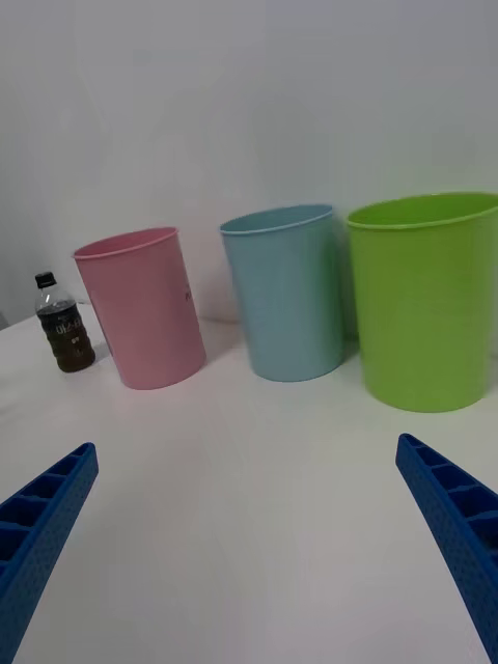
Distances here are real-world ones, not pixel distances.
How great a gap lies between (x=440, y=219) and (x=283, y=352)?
0.249 m

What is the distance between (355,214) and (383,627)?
39.9cm

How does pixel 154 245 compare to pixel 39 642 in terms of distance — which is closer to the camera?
pixel 39 642

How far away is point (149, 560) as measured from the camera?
36.8cm

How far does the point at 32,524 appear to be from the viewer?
11.6cm

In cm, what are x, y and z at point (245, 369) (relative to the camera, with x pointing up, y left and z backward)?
(-5.4, -0.1, -63.8)

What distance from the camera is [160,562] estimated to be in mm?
364

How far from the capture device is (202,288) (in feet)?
2.651

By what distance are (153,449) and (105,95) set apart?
59.8 centimetres

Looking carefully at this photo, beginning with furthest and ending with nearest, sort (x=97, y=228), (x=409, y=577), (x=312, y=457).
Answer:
1. (x=97, y=228)
2. (x=312, y=457)
3. (x=409, y=577)

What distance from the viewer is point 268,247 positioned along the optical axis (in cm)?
47.0

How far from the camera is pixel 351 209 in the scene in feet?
1.761

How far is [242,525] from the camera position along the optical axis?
0.382 m

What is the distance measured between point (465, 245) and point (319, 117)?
0.854 ft

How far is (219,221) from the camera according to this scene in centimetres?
68.7

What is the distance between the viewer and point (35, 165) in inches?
36.46

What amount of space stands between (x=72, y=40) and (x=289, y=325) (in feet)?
2.017

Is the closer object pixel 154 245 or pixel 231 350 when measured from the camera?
pixel 154 245

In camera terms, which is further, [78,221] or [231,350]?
[78,221]

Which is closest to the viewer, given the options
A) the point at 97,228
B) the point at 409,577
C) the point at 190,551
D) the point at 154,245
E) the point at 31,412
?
the point at 409,577

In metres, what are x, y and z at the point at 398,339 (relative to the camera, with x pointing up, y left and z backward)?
(-0.005, -0.162, -0.429)

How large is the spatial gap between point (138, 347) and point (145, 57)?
0.435m

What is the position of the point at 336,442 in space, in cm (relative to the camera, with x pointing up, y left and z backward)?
(-11.9, -10.2, -45.2)
